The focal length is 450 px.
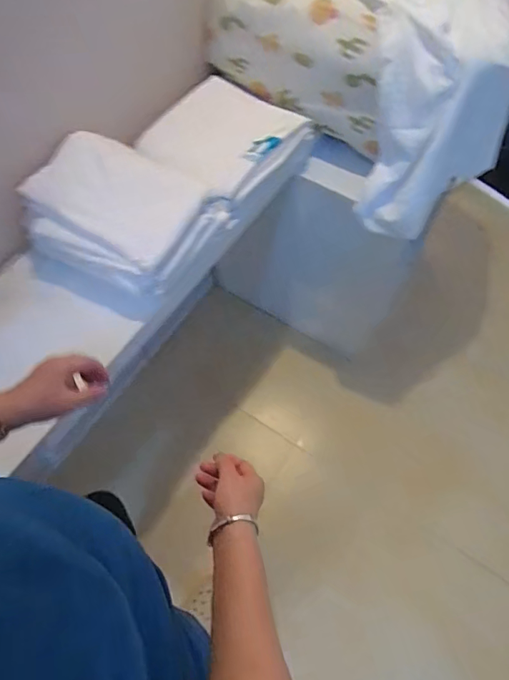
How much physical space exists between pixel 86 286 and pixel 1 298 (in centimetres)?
17.5

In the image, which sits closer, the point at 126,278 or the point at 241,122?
the point at 126,278

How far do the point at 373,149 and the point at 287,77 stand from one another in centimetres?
26.2

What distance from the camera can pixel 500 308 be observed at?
2.119m

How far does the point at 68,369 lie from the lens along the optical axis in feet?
1.929

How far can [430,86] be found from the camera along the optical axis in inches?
34.25

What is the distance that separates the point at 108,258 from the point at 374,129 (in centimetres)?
64.3

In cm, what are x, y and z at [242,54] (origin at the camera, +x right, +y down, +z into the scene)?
(-2.7, -66.2, 105.5)

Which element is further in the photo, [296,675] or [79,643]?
[296,675]

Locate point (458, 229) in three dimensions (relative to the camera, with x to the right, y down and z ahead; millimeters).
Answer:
(963, -521, 2145)

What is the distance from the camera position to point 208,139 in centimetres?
96.2

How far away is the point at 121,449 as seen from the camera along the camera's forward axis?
1.724 m

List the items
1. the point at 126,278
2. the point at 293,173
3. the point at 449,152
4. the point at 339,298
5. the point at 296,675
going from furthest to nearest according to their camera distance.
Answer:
the point at 339,298 > the point at 296,675 > the point at 293,173 > the point at 449,152 > the point at 126,278

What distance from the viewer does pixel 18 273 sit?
0.877m

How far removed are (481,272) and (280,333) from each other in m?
1.131

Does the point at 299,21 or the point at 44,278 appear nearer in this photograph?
the point at 44,278

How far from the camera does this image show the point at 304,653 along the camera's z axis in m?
1.332

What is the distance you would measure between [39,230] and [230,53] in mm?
624

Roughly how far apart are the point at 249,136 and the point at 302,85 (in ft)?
0.608

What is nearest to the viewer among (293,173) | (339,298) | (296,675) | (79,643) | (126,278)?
(79,643)

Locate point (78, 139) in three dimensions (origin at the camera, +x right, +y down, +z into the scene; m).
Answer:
(-0.324, -0.370, 0.839)

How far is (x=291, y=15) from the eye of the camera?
0.988 meters

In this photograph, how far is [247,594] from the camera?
44.6 cm
